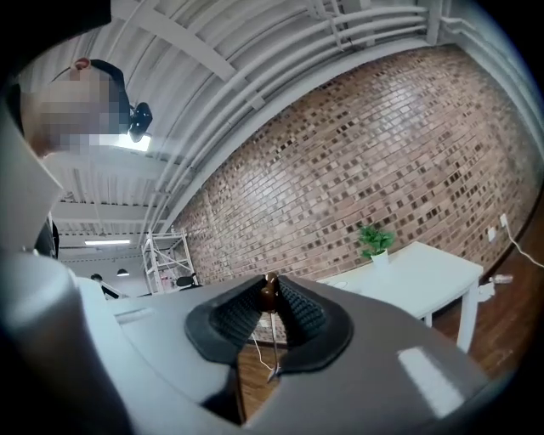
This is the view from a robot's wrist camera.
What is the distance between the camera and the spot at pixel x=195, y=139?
About 139.6 centimeters
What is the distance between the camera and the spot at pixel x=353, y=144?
About 83.0 centimeters
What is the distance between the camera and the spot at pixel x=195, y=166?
About 188.0 centimeters
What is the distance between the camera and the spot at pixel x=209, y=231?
About 164.9 centimeters
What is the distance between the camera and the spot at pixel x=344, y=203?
About 86.8 centimeters
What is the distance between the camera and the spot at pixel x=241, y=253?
About 134.0 centimeters
